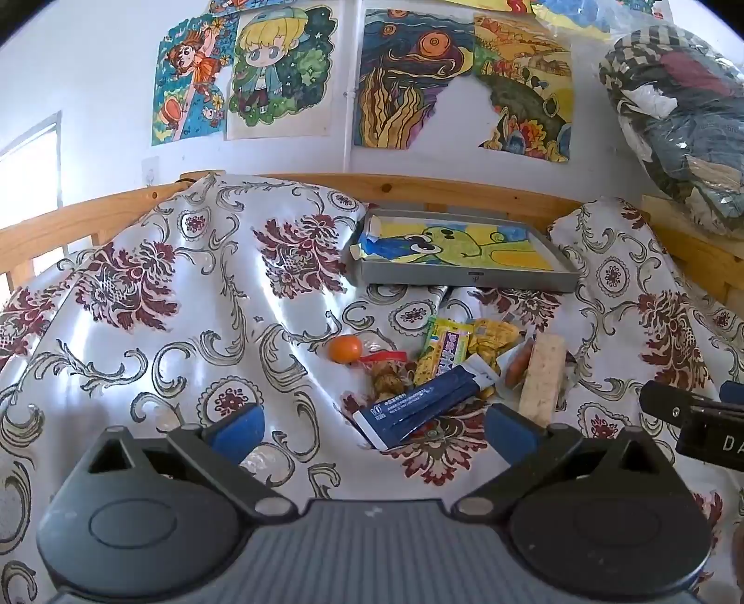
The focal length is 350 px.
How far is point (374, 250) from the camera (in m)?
0.584
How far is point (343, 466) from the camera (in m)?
0.264
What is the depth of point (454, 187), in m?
0.680
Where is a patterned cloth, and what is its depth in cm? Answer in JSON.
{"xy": [210, 309], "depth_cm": 39.4}
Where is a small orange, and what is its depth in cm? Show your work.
Pixel: (344, 349)
Edges: (328, 349), (362, 349)
Size in pixels = 362 − 328 = 34 px
True size ≈ 4.0 cm
Distance from the camera = focal length × true size ÷ size in pixels = 350 × 4.0 ÷ 34 = 41.2 cm
